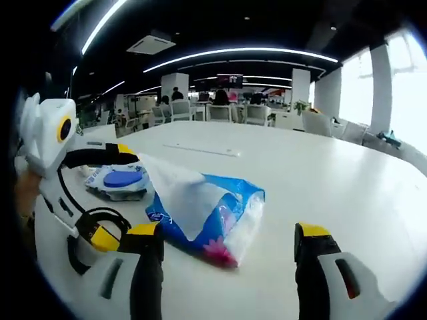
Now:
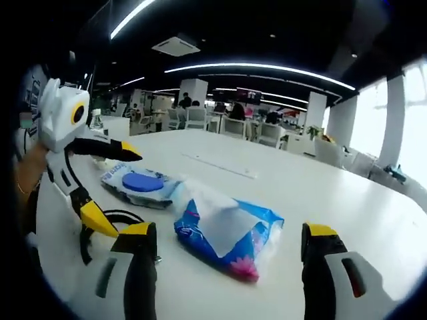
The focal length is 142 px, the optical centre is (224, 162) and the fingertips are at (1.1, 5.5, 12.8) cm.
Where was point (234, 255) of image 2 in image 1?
[206, 237]
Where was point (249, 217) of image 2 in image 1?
[217, 190]
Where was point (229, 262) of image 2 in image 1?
[202, 245]
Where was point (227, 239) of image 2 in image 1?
[195, 218]
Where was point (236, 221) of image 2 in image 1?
[202, 196]
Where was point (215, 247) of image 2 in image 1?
[184, 228]
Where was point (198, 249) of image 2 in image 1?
[169, 234]
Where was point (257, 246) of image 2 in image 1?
[226, 223]
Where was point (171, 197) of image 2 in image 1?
[145, 186]
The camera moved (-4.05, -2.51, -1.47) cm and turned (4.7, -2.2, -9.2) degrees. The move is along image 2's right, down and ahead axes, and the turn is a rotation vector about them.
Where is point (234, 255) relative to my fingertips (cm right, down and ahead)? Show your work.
Same point in image 1: (206, 237)
Lens distortion: too large to triangulate
Depth ≈ 13.5 cm
Right of the camera ≈ 1.2 cm
Down from the camera ≈ 10.5 cm
From the fingertips = (right, down, depth) − fingertips = (1.2, 10.5, 13.5) − (1.1, 5.5, 12.8) = (0.1, 5.0, 0.7) cm
Between the fingers? no
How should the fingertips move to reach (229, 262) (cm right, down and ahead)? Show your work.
Same point in image 1: (202, 245)
Lens distortion: too large to triangulate
Depth ≈ 13.4 cm
Right of the camera ≈ 0.7 cm
Down from the camera ≈ 11.5 cm
From the fingertips = (right, down, depth) − fingertips = (0.7, 11.5, 13.4) − (1.1, 5.5, 12.8) = (-0.4, 6.0, 0.6) cm
Between the fingers? no
